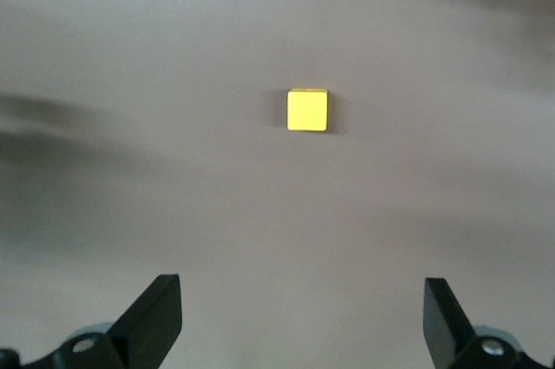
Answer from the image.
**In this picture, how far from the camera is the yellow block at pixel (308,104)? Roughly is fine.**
21 in

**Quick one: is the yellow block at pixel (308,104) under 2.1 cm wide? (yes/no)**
no

